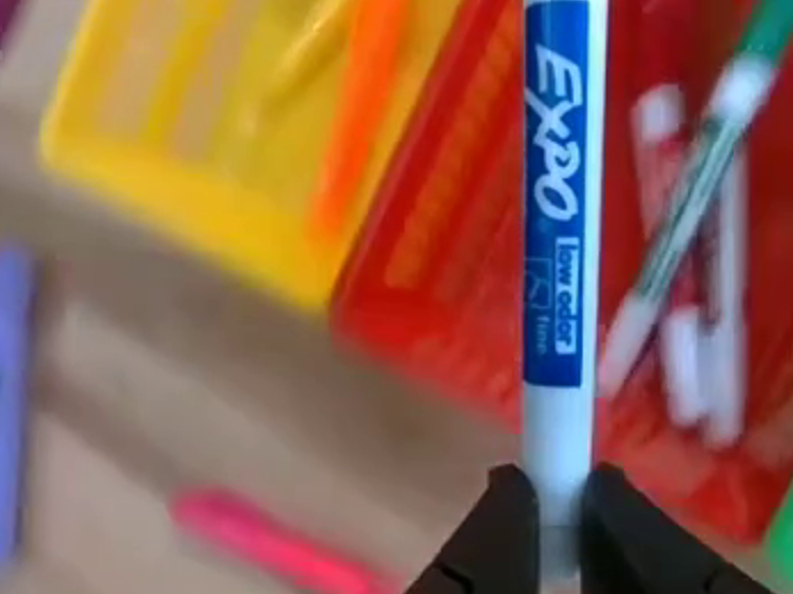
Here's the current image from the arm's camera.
Find the depth of the blue label seen at (x=556, y=39). Answer in centimetres. Roughly is fine.
approx. 9cm
How long is the blue label seen at (x=556, y=39)? Answer in centimetres. Roughly is fine.
approx. 5cm
How far are the blue label seen at (x=556, y=39) and the white Expo marker seen at (x=572, y=218) from each other? Answer in centimetres. Roughly is fine.
approx. 2cm
